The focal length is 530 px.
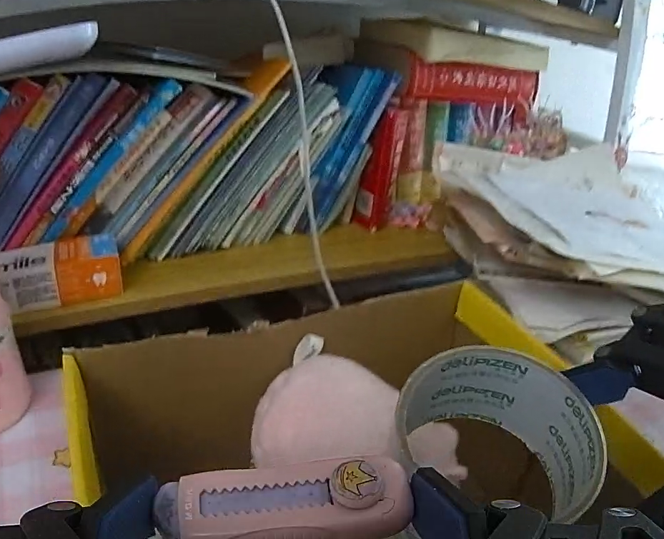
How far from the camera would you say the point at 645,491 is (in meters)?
0.202

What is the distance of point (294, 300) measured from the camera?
52.8 centimetres

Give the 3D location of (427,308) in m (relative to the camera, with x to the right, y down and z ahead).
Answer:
(0.058, 0.023, 0.321)

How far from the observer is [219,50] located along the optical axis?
1.835ft

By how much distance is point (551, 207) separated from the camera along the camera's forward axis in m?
0.495

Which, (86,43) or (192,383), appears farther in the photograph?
(86,43)

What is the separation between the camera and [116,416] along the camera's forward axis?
0.842ft

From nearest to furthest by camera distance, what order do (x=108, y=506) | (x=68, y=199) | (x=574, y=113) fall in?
(x=108, y=506) < (x=68, y=199) < (x=574, y=113)

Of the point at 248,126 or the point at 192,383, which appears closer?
the point at 192,383

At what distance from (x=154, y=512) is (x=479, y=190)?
1.341ft

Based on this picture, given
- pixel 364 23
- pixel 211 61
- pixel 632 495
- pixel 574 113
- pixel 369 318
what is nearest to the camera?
pixel 632 495

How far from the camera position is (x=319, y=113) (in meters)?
0.523

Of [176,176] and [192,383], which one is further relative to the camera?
[176,176]

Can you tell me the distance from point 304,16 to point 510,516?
61.7cm

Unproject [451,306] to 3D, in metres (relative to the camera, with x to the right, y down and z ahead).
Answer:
(0.075, 0.022, 0.329)

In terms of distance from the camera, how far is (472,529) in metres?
0.103

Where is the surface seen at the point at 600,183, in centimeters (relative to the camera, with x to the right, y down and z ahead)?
(33.8, -11.8, 61.0)

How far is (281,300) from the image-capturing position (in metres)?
0.534

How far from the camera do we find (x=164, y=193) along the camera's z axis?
1.573 ft

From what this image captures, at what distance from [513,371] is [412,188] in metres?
0.427

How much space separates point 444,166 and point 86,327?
0.413 meters

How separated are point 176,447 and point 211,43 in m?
0.451

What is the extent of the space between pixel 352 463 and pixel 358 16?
24.29 inches
